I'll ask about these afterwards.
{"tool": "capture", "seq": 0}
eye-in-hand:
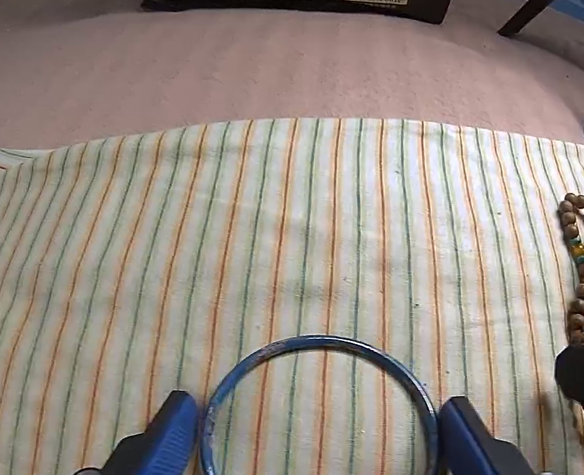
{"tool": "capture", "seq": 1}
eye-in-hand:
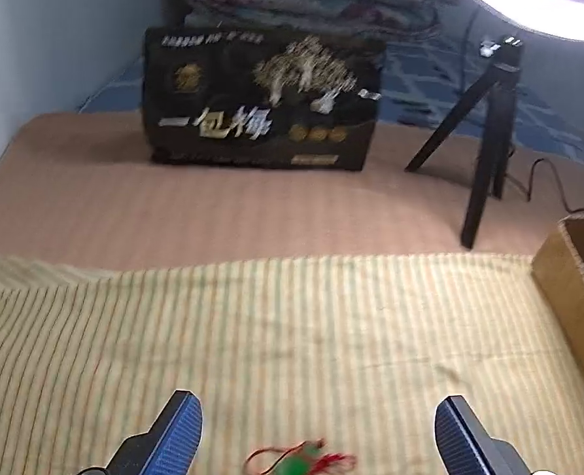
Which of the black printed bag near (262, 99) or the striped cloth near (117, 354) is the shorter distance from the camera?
striped cloth

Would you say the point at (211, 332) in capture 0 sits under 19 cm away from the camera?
yes

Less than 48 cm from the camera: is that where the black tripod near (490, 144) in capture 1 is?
yes

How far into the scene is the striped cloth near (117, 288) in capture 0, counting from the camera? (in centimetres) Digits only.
13.0

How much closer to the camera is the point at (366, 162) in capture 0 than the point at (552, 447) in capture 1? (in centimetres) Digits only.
3.9

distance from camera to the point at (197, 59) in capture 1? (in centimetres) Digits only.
35.6

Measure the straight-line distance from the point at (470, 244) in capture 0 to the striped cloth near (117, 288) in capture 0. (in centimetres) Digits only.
12.9

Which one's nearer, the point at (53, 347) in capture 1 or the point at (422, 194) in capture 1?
point at (53, 347) in capture 1

